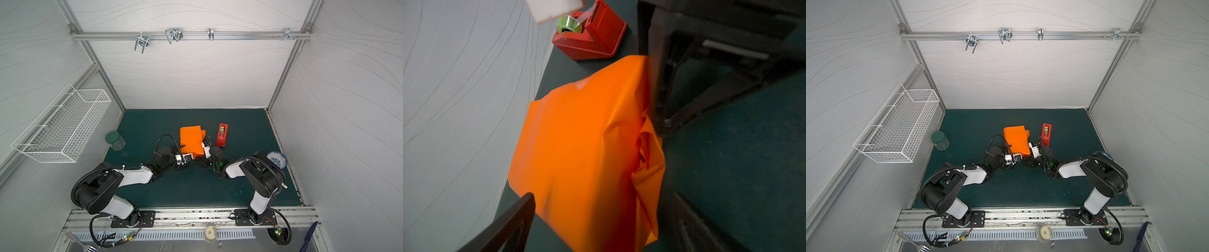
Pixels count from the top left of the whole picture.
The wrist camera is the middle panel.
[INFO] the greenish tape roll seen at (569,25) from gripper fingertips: 276 millimetres
